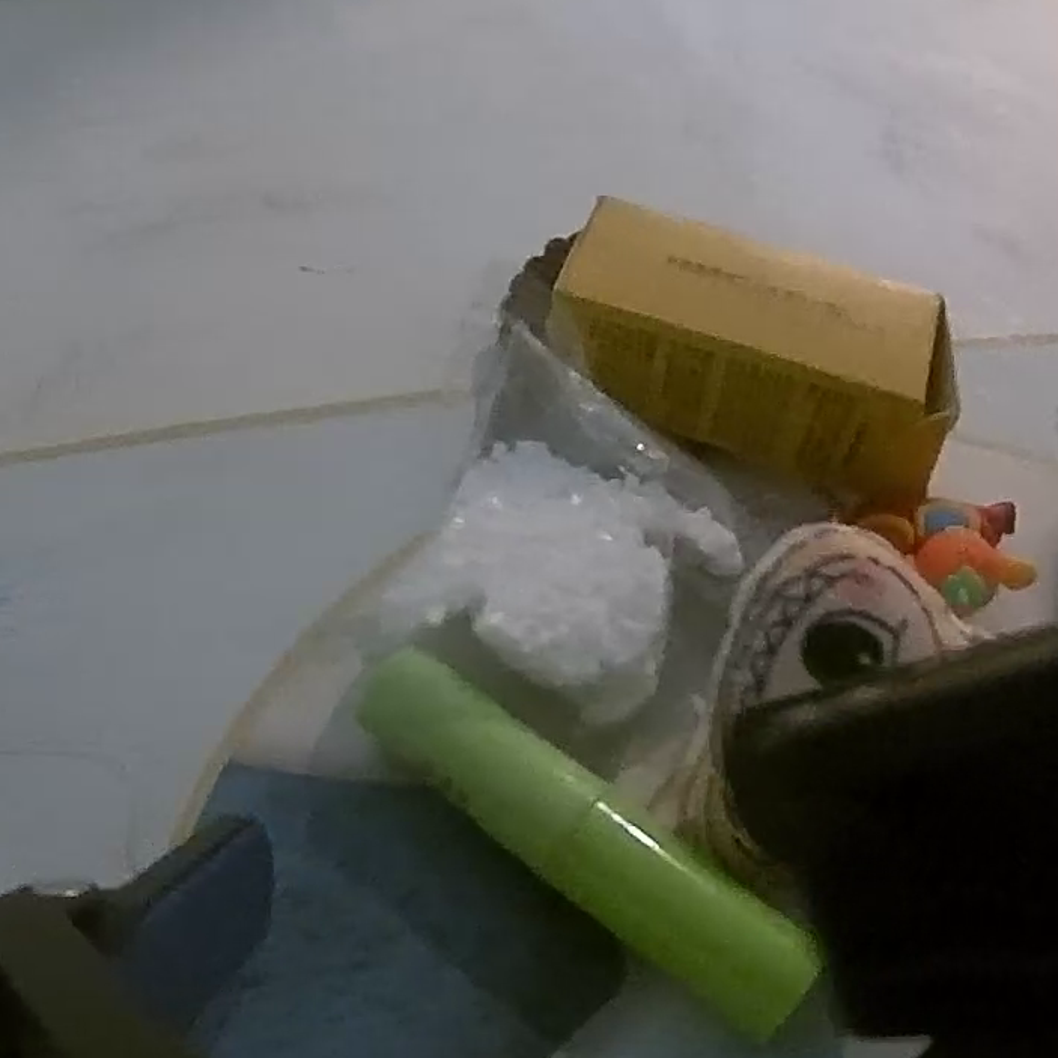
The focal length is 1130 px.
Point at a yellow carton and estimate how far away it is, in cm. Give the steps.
Pixel: (816, 370)
Edges: (555, 295), (956, 416)
Size in the image = sqrt((956 - 555)^2 + (416 - 295)^2) = 419 px
Actual size ≈ 7.1 cm
Distance = focal length * actual size / size in the image = 1130 * 7.1 / 419 = 19.1 cm
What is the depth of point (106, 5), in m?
0.355
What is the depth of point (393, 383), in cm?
23.2
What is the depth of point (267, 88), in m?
0.316
